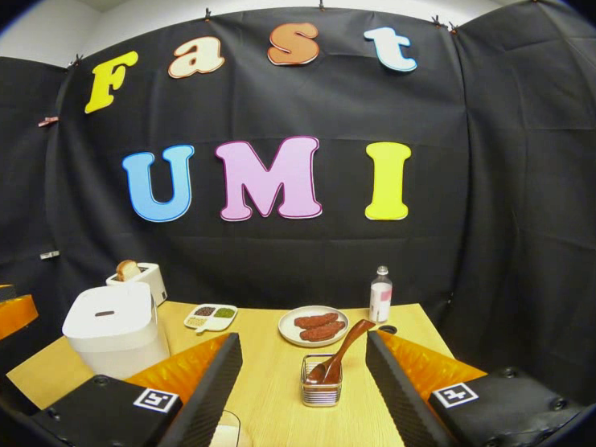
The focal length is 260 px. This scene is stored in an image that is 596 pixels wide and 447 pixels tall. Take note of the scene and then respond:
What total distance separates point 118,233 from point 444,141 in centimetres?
132.6

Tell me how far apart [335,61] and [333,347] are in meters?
1.068

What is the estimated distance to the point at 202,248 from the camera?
908 millimetres

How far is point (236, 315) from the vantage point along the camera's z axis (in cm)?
78.8

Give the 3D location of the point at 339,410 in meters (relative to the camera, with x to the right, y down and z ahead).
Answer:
(0.078, 0.411, 0.366)

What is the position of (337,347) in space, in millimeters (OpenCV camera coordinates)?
(101, 366, 592)

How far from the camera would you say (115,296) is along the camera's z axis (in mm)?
570

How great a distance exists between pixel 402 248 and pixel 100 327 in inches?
38.37

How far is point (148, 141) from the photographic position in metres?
0.803

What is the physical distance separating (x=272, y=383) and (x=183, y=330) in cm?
36.6

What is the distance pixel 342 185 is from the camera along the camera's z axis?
0.863 meters

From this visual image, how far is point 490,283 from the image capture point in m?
0.728

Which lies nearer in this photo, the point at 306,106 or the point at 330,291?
the point at 306,106

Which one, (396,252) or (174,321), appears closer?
(174,321)

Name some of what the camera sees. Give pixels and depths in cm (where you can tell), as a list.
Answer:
- wooden spoon (357, 333): 43.3 cm
- small bottle (380, 293): 66.3 cm
- small wire chopstick holder (321, 391)
- white rice cooker (116, 328): 39.6 cm

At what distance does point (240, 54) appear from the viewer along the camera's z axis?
0.759m

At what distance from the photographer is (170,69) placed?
74.5cm
